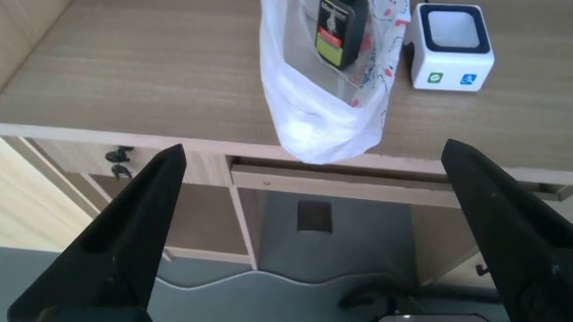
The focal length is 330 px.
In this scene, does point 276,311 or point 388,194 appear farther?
point 276,311

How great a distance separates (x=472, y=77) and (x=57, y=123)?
0.559 meters

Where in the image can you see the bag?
[323, 90]

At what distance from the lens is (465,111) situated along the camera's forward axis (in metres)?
0.460

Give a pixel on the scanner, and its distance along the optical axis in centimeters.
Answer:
[448,45], 44.6 centimeters

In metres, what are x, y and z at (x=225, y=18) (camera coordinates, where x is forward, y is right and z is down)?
(0.563, -0.104, -0.240)

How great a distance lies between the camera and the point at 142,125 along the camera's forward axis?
1.413 feet

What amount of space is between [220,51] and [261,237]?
2.263ft

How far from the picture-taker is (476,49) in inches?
17.45

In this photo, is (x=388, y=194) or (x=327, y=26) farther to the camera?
(x=388, y=194)

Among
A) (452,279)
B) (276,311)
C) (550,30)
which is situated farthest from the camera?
(276,311)

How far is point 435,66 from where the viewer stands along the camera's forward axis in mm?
446

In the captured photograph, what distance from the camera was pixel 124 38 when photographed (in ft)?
1.739

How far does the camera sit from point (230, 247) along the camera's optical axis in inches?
37.12

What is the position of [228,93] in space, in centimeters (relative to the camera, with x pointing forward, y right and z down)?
(46.5, -8.2, -9.3)

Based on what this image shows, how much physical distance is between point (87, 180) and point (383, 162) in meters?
0.535

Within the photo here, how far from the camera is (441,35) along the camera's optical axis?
0.455m

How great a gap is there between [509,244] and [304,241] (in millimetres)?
1025

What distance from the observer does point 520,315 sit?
0.286ft
